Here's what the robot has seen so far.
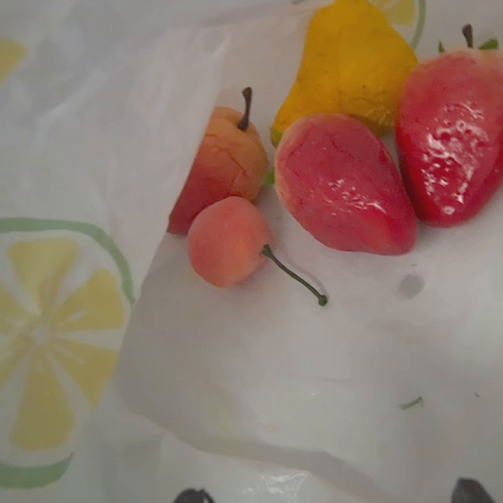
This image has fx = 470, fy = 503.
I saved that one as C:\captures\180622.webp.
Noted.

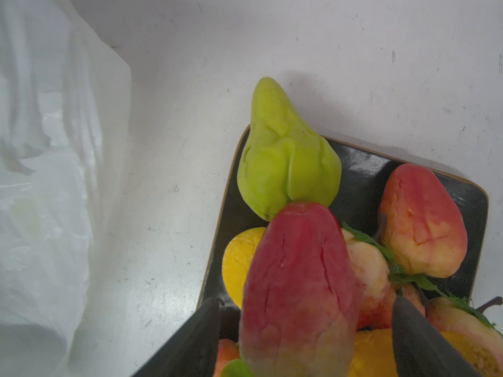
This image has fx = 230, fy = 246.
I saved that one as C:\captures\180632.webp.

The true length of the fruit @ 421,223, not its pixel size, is 68 millimeters.
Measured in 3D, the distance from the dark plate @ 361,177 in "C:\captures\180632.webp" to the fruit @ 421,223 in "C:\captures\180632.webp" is 53 millimeters.
